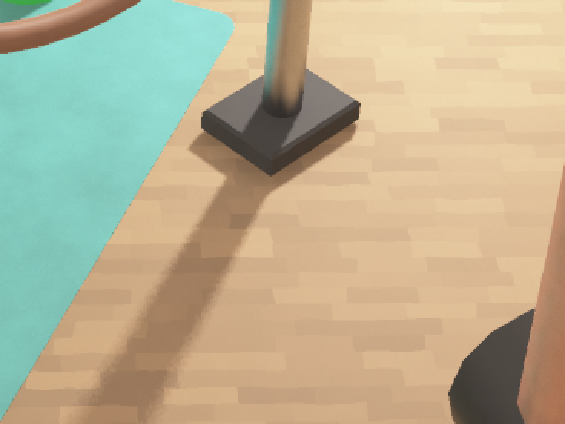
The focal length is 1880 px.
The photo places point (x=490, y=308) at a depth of 910mm.
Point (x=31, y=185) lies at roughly 950mm from the camera.
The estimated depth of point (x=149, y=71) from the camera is 1023mm.
